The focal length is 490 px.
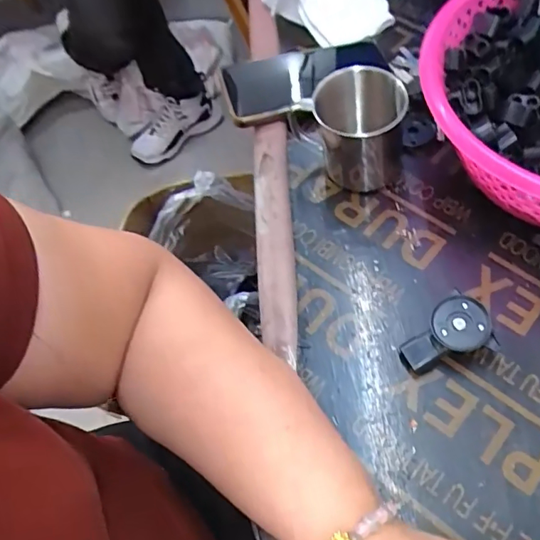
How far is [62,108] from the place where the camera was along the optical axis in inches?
63.23

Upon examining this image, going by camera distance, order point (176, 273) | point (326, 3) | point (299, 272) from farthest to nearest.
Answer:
point (326, 3)
point (299, 272)
point (176, 273)

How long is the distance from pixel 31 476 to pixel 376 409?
8.28 inches

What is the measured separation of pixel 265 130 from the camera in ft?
1.583

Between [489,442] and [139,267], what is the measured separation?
0.877 ft

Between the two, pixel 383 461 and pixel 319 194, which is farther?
pixel 319 194

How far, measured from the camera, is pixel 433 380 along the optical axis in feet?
1.116

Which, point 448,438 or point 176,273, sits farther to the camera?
point 176,273

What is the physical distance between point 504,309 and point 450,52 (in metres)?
0.208

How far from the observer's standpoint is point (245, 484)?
29.2 centimetres

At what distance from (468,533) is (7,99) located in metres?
1.686

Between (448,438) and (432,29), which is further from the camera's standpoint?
(432,29)

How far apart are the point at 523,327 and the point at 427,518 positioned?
0.524 feet

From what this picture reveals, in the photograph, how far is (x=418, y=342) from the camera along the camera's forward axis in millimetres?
346

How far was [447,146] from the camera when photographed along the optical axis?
44.4cm

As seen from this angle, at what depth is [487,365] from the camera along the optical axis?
33.8cm

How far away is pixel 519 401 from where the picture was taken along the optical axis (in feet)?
1.043

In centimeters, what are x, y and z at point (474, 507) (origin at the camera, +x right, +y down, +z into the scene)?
(13.6, 15.9, 29.2)

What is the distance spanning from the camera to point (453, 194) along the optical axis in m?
0.415

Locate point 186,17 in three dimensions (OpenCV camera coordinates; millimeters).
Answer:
(-229, -756, 1661)

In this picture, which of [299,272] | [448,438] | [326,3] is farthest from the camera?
[326,3]

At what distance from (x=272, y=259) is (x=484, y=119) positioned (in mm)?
202

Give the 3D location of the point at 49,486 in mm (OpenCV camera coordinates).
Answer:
(-100, 103, 242)
